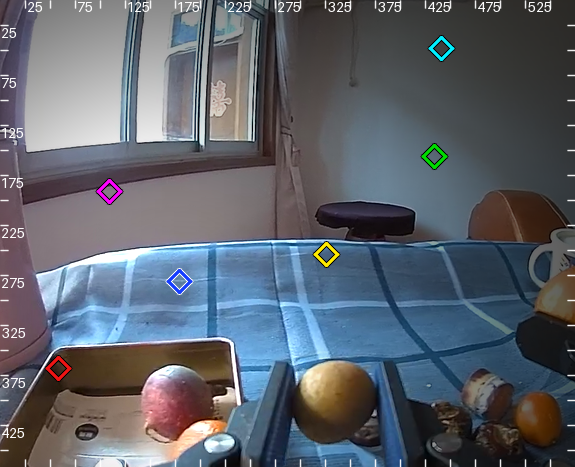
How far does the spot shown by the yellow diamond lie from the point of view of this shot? I'd estimate 18.6in.
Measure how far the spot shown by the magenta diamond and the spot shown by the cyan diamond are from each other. Best guess: 87.3in.
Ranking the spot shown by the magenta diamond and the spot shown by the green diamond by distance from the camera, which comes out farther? The spot shown by the green diamond is more distant.
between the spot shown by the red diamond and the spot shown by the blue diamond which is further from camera The spot shown by the blue diamond is further away.
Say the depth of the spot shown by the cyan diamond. Depth: 86.4in.
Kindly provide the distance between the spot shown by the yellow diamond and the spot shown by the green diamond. Straight line: 86.4in.
